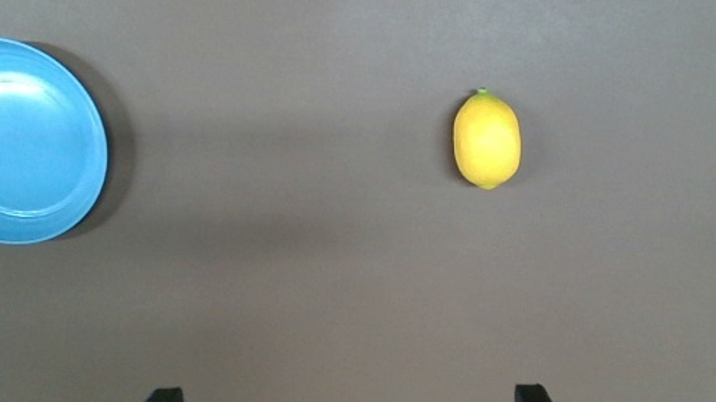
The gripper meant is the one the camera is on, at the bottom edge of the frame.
Q: If the gripper were to line up with the yellow lemon at x=488, y=139, would it shift left or right?
A: Right.
Q: How much up or down, in end-effector terms, separates the jaws' aim from the yellow lemon at x=488, y=139 (centimeters)?
A: 6.5cm up.
